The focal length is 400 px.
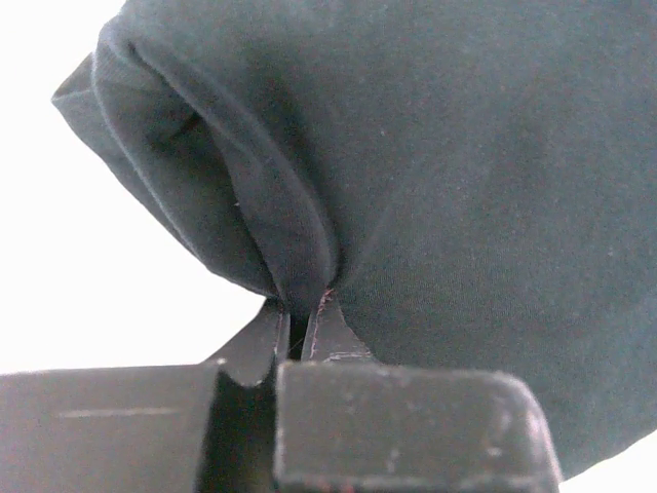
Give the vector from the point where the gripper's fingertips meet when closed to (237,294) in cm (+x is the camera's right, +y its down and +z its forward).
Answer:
(-2.5, -0.1, -0.1)

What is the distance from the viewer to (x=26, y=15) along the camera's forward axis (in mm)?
107

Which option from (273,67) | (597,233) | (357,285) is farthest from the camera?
(597,233)

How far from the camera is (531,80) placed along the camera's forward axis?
0.438 ft

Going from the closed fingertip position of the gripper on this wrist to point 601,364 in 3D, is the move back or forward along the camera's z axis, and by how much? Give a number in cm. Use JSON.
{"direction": "forward", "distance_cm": 2.2}

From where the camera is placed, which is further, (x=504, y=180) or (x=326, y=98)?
(x=504, y=180)

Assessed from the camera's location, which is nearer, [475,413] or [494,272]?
[475,413]

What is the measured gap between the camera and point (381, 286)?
0.443ft

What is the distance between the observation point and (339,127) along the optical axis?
0.119 m

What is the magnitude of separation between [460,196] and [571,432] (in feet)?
0.412

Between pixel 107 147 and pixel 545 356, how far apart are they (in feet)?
0.573

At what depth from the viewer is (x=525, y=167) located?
141 millimetres

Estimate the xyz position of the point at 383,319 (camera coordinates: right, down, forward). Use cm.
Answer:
(2.2, 2.4, 14.0)

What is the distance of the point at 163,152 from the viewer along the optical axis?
4.15 inches

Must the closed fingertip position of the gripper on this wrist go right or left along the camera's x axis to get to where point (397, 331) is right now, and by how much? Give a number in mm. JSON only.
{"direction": "right", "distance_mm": 33}

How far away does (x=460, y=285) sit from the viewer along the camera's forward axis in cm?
14.1

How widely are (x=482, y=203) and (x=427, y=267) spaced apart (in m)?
0.030

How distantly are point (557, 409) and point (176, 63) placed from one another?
0.193 meters

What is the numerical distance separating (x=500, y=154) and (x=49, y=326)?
16.5 cm

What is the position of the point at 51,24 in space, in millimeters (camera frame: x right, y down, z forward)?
(-73, -62, 108)

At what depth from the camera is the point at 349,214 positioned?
12.7 cm

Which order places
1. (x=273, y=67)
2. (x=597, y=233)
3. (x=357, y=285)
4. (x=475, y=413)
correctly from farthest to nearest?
(x=597, y=233) → (x=357, y=285) → (x=273, y=67) → (x=475, y=413)

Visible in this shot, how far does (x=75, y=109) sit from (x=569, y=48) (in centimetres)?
15.5

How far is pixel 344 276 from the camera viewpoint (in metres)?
0.132

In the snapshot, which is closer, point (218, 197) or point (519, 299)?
point (218, 197)

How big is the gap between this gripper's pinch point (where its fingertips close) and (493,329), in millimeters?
72

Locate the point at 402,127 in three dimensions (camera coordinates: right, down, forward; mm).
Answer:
(25, -38, 123)
